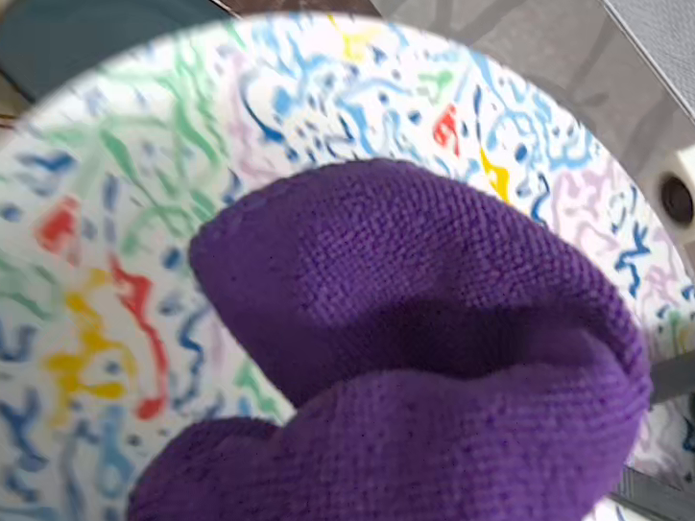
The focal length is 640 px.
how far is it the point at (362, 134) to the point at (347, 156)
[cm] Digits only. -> 0.9
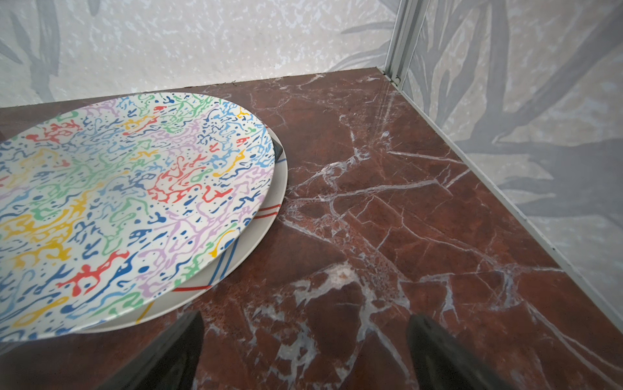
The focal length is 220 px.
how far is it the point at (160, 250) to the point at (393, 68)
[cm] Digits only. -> 45.5
